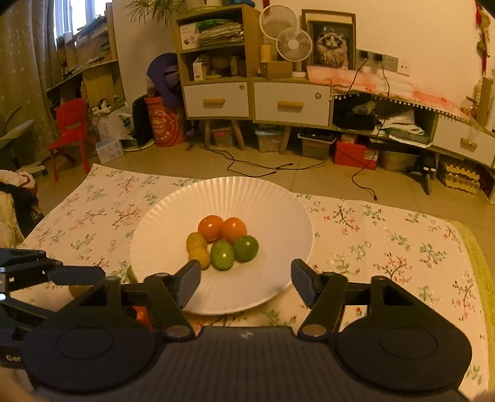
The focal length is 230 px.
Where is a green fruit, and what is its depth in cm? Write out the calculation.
Pixel: (246, 246)
Edges: (245, 235), (248, 261)
Size in pixels = sqrt((248 - 245)**2 + (261 - 235)**2) = 26 px
Actual size ~ 2.8 cm
Distance = focal length * actual size / size in pixels = 230 * 2.8 / 26 = 24.8 cm
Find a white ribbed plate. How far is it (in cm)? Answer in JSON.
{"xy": [274, 216], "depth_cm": 28.6}
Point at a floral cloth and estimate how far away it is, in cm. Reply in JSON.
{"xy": [361, 240], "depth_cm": 26.8}
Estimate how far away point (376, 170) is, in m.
1.026
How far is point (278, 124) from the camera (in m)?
1.156
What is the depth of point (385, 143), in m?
0.934
